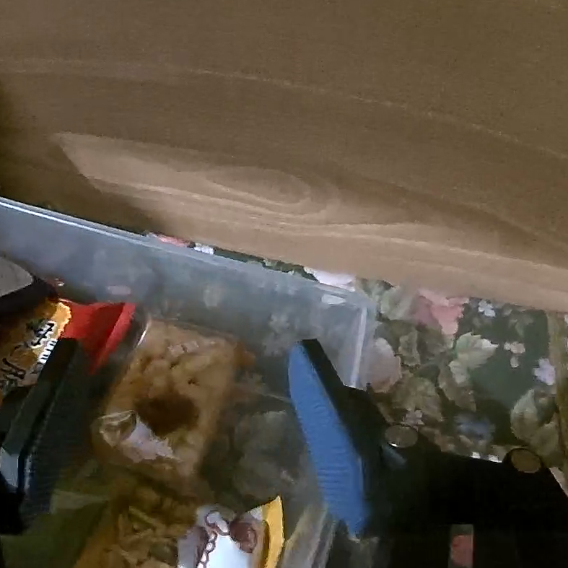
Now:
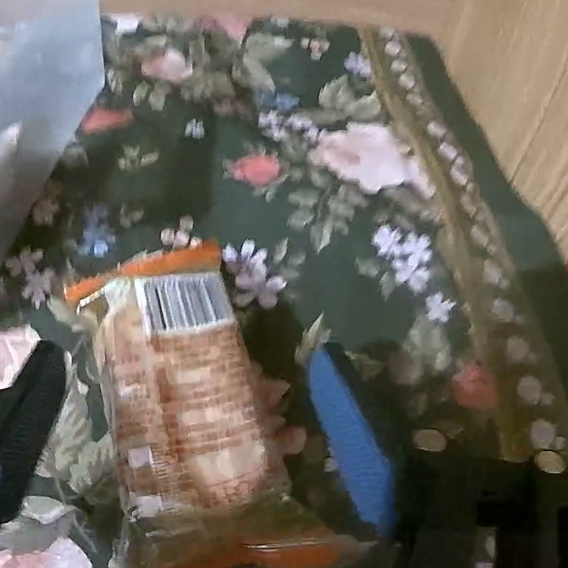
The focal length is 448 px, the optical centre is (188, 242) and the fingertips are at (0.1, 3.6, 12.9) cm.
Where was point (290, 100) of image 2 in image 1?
[487, 427]
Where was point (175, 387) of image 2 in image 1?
out of view
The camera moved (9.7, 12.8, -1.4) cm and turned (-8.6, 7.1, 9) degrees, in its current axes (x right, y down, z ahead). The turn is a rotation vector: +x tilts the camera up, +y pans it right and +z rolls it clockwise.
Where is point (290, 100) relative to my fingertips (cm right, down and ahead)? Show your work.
In image 1: (487, 427)
Lens distortion: too large to triangulate
Depth by eye ≈ 23.2 cm
Right of the camera ≈ 5.6 cm
Down from the camera ≈ -7.8 cm
Offset = (right, down, depth) - fingertips = (5.6, -7.8, 23.2) - (0.1, 3.6, 12.9) = (5.5, -11.4, 10.3) cm
Would closing now pinch that exact spot? no
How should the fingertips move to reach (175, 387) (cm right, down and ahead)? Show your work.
In image 1: out of view, so can't triangulate
Depth by eye ≈ 10.6 cm
Right of the camera ≈ -0.3 cm
Down from the camera ≈ 3.6 cm
Offset = (right, down, depth) - fingertips = (-0.3, 3.6, 10.6) - (0.1, 3.6, 12.9) = (-0.4, 0.0, -2.3) cm
Would closing now pinch that exact spot? yes
